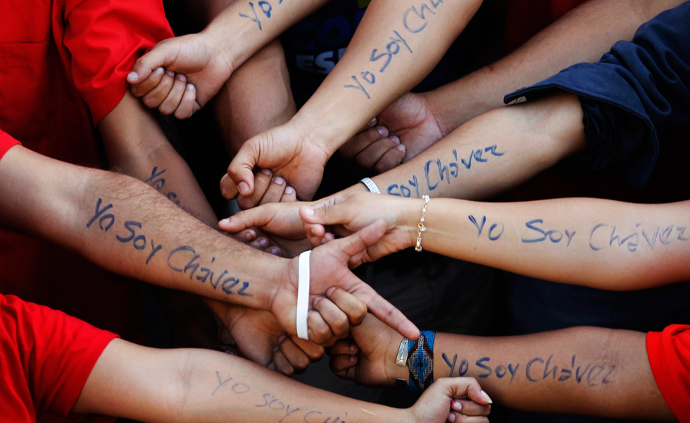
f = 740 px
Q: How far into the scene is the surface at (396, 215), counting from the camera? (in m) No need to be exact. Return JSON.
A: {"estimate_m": 0.74}
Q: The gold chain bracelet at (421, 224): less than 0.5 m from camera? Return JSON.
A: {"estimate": false}
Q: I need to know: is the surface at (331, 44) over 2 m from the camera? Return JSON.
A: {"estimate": false}
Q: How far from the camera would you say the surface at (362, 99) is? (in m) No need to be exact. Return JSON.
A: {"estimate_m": 0.81}
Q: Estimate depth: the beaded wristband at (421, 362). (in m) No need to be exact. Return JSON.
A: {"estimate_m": 0.73}
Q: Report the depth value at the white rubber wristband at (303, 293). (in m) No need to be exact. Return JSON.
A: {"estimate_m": 0.69}
